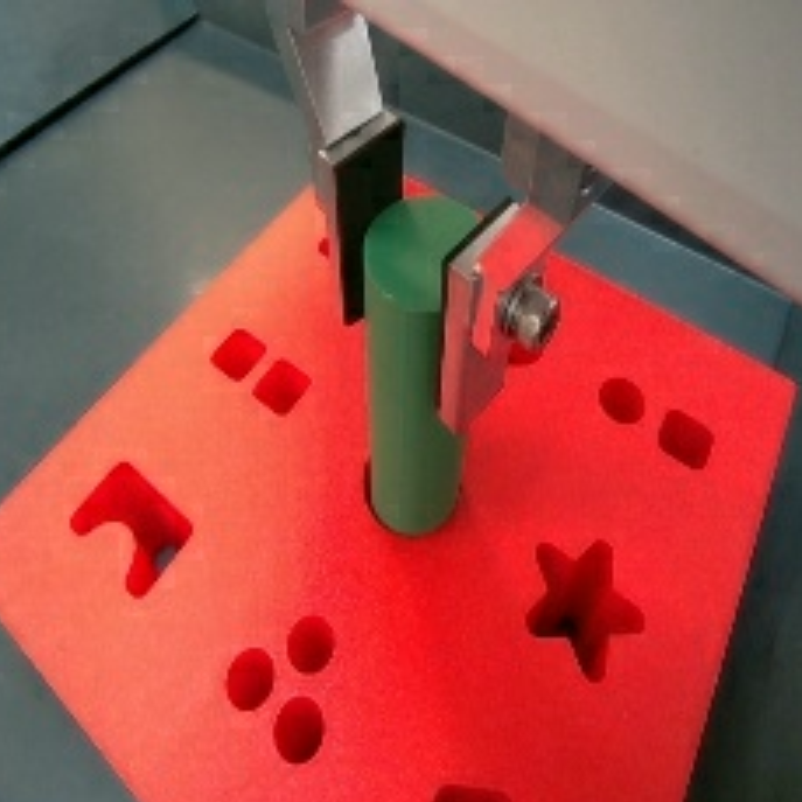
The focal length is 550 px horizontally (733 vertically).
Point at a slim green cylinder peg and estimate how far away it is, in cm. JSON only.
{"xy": [415, 460], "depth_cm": 16.7}
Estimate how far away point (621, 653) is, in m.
0.171
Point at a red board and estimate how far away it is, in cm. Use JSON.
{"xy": [292, 688], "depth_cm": 16.9}
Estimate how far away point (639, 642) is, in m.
0.172
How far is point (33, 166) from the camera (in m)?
0.390
